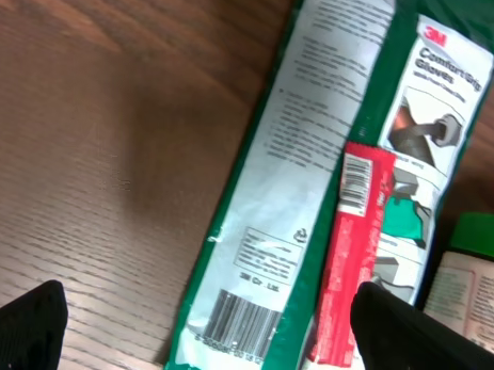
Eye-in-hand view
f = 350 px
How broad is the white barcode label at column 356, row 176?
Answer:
Around 1.5 centimeters
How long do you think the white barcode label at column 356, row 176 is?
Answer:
Around 3.1 centimeters
